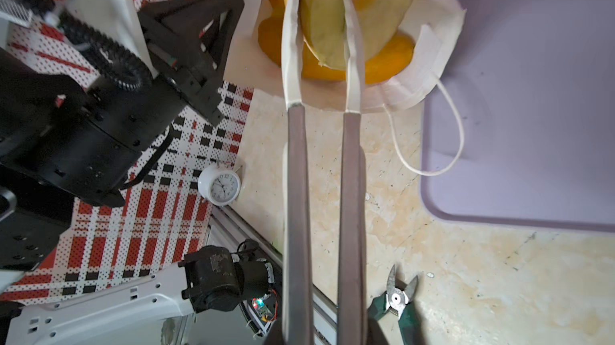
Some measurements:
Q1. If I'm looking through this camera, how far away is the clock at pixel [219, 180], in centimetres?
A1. Around 60.3 centimetres.

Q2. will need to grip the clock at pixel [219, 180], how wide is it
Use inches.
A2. About 3.6 inches across.

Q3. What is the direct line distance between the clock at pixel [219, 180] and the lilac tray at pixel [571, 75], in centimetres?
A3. Looks like 58.3 centimetres.

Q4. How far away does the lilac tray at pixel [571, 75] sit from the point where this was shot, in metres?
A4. It's roughly 0.234 metres from the lens.

